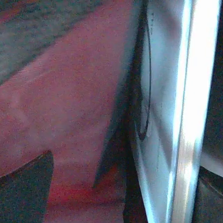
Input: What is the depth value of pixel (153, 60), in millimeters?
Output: 108 millimeters.
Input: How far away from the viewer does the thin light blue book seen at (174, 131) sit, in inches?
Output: 3.3 inches.
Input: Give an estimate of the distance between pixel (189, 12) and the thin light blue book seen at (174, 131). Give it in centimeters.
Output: 3.8 centimeters.
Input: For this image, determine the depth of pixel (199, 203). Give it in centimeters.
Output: 9.2 centimeters.
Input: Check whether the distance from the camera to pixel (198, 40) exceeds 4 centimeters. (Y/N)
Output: Y.
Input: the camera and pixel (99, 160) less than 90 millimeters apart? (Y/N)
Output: N.
